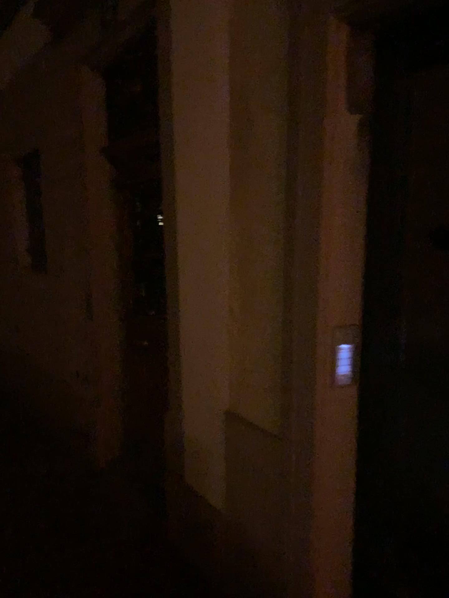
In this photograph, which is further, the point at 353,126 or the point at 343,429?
the point at 343,429

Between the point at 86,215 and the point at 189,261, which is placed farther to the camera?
the point at 86,215

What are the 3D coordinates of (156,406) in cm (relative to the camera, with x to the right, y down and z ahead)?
(-40, 69, 301)

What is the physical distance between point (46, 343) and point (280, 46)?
329 cm

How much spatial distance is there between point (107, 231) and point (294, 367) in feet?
6.20

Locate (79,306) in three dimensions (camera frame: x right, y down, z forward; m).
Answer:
(-1.00, 0.09, 3.46)

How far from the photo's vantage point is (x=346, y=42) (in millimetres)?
1457

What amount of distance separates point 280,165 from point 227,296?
56cm

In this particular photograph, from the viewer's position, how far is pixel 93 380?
3.37 meters

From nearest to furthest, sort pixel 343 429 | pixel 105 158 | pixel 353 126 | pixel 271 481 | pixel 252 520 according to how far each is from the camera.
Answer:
pixel 353 126, pixel 343 429, pixel 271 481, pixel 252 520, pixel 105 158

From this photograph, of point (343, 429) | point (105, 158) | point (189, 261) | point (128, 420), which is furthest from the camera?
point (128, 420)

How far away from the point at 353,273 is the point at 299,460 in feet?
2.12

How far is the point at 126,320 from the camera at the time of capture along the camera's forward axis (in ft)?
10.6

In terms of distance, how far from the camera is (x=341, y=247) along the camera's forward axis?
1.55 m

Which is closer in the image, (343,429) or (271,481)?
(343,429)

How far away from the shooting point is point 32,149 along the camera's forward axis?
4.01 m

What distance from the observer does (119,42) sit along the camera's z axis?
8.58 feet

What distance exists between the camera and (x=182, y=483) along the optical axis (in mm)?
2385

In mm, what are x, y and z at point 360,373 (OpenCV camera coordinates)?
(448, 267, 1641)

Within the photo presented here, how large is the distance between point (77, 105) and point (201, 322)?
185 centimetres

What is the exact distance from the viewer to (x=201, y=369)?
85.0 inches

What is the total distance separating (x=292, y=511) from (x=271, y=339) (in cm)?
59

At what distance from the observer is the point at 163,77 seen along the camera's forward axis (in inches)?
85.8
